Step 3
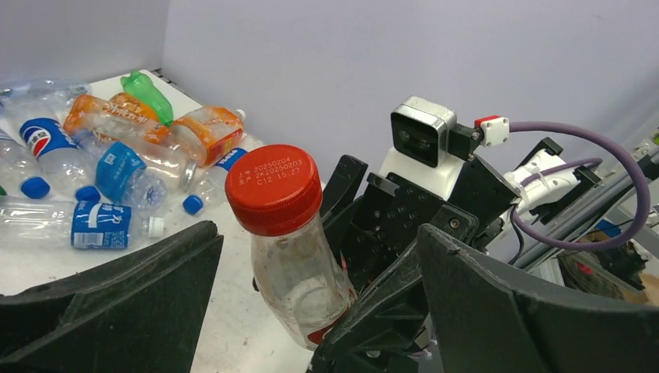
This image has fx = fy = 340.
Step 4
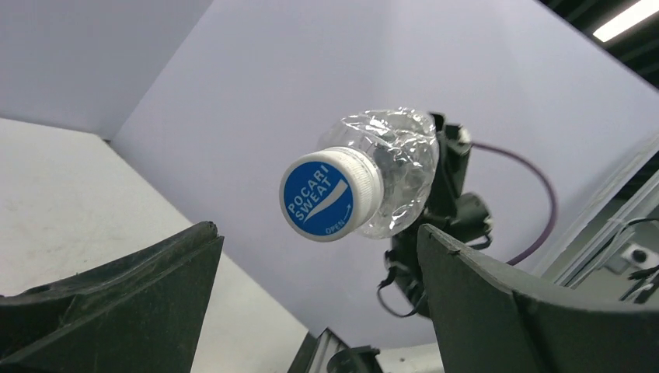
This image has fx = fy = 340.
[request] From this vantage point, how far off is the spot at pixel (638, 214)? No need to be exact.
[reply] Approx. 66 cm
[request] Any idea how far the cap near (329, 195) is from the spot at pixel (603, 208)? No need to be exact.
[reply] Approx. 89 cm
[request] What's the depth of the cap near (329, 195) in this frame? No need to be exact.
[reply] Approx. 10 cm
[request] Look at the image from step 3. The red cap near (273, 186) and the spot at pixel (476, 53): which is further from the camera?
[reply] The spot at pixel (476, 53)
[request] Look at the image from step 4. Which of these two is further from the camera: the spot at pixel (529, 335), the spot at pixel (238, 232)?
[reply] The spot at pixel (238, 232)
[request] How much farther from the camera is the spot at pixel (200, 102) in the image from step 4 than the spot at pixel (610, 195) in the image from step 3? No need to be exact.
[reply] 23 cm
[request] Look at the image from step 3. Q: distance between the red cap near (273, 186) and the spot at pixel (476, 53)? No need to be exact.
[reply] Approx. 65 cm
